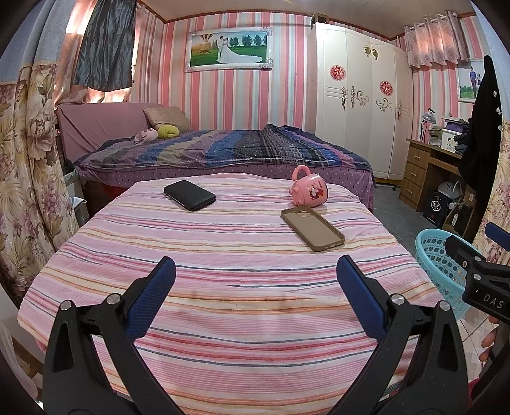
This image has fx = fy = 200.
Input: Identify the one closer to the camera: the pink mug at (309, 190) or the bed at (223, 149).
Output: pink mug
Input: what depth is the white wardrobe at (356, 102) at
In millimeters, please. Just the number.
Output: 2046
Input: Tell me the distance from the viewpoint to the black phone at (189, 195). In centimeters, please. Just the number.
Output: 48.9
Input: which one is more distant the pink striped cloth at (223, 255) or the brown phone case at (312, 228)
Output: brown phone case
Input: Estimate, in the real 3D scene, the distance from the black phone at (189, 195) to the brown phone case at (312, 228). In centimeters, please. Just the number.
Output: 31.1
